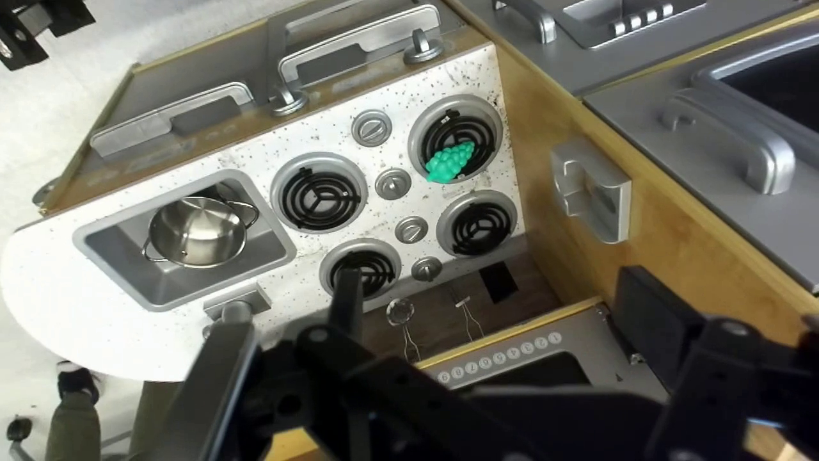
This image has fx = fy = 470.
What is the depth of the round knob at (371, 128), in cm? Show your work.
Actual size ≈ 5.0 cm
Edge pixels: (352, 128), (391, 128)
Size in pixels = 391 - 352 = 39 px
Distance from the camera = focal length * actual size / size in pixels = 470 * 5.0 / 39 = 60.3 cm
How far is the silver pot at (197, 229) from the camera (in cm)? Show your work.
Actual size ≈ 13.2 cm
Edge pixels: (149, 224), (245, 239)
Size in pixels = sqrt((245 - 149)^2 + (239 - 224)^2) = 97 px
Distance from the camera = focal length * actual size / size in pixels = 470 * 13.2 / 97 = 64.0 cm
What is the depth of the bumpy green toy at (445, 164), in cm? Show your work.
Actual size ≈ 6.8 cm
Edge pixels: (432, 181), (463, 143)
Size in pixels = sqrt((463 - 432)^2 + (181 - 143)^2) = 49 px
Distance from the camera = focal length * actual size / size in pixels = 470 * 6.8 / 49 = 65.2 cm
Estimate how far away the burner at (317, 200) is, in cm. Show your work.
Actual size ≈ 10.6 cm
Edge pixels: (281, 193), (356, 208)
Size in pixels = sqrt((356 - 281)^2 + (208 - 193)^2) = 76 px
Distance from the camera = focal length * actual size / size in pixels = 470 * 10.6 / 76 = 65.6 cm
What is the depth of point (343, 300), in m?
0.132
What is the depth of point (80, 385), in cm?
137.6
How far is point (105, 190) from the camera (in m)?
0.586
